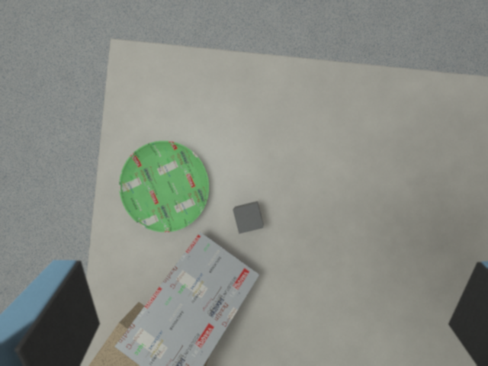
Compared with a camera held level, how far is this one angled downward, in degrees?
86 deg.
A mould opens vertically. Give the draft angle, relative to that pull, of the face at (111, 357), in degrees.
90 deg.
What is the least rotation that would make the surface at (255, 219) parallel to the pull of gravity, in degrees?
90 deg.
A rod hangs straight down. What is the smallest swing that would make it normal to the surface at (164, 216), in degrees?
0 deg.
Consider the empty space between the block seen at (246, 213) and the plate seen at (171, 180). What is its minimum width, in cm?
4.1 centimeters.
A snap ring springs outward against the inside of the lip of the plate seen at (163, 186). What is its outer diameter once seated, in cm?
13.2 centimeters.
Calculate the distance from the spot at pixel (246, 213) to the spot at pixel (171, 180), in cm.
12.9 centimeters.
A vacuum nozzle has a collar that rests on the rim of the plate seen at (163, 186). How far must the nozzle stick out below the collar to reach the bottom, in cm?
1.1 centimeters.
